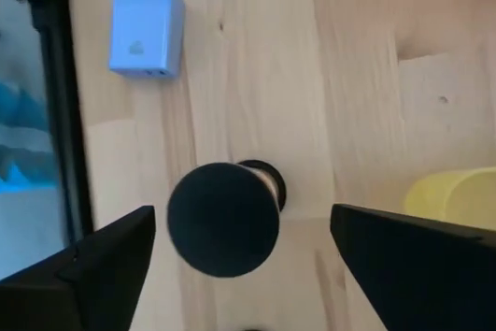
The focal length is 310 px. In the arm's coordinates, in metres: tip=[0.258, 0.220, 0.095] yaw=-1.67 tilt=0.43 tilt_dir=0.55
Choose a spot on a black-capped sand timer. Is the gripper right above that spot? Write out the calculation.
Black-capped sand timer: at (224, 217)
Spot straight below the gripper: (246, 219)
Error right in the picture ~ -0.007 m
Error up in the picture ~ 0.001 m
Picture right, in the arm's axes = (cos(yaw), sin(yaw)) = (cos(-1.67), sin(-1.67)) = (-0.099, -0.995)
Picture up, in the arm's axes = (-sin(yaw), cos(yaw)) = (0.995, -0.099)
Move = error right * picture right + error up * picture up = -0.007 * (-0.099, -0.995) + 0.001 * (0.995, -0.099) = (0.002, 0.007) m
Target = tip + move = (0.258, 0.220) + (0.002, 0.007) = (0.260, 0.227) m
Distance to move = sqrt(0.002**2 + 0.007**2) = 0.007 m
Lined up (within 0.02 m)? 0.007 < 0.02, so yes
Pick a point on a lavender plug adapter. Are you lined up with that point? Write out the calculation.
Lavender plug adapter: at (145, 35)
Spot straight below the gripper: (246, 219)
Error right in the picture ~ -0.083 m
Error up in the picture ~ 0.105 m
Picture right, in the arm's axes = (cos(yaw), sin(yaw)) = (cos(-1.67), sin(-1.67)) = (-0.099, -0.995)
Picture up, in the arm's axes = (-sin(yaw), cos(yaw)) = (0.995, -0.099)
Move = error right * picture right + error up * picture up = -0.083 * (-0.099, -0.995) + 0.105 * (0.995, -0.099) = (0.113, 0.072) m
Target = tip + move = (0.258, 0.220) + (0.113, 0.072) = (0.371, 0.292) m
Distance to move = sqrt(0.113**2 + 0.072**2) = 0.134 m
Lined up (within 0.02 m)? 0.134 >= 0.02, so no
